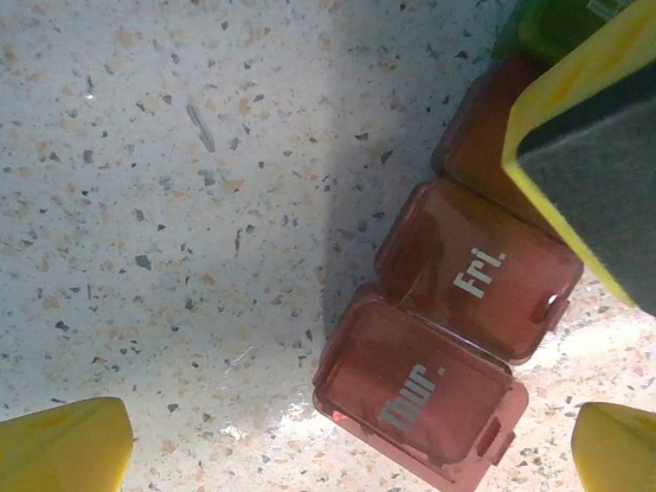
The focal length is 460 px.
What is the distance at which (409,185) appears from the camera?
11.6cm

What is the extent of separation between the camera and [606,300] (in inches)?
4.71

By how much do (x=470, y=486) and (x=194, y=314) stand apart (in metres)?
0.079

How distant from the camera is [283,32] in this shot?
111 millimetres

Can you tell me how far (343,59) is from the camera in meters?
0.112

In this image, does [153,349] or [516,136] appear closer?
[516,136]

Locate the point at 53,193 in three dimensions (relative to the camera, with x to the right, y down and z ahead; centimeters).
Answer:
(-6.8, -1.3, 11.6)

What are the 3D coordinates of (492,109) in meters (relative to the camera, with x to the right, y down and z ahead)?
(0.033, -0.027, 0.092)

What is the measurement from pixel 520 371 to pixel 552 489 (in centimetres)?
3.8

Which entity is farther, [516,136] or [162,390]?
[162,390]

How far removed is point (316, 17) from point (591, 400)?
0.124 meters

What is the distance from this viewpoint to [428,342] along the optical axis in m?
0.099

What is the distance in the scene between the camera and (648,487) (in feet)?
0.225

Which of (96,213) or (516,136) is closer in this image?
(516,136)

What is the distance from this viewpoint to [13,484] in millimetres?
64

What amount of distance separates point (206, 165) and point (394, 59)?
53 millimetres

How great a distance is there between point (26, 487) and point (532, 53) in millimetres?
113

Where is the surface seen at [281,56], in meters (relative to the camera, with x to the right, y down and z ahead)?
(-0.011, -0.045, 0.112)

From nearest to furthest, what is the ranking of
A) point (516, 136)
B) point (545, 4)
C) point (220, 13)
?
point (516, 136)
point (545, 4)
point (220, 13)

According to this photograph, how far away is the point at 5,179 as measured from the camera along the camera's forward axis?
11.6cm

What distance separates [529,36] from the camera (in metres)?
0.088

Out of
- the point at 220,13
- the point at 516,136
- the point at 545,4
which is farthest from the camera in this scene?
the point at 220,13
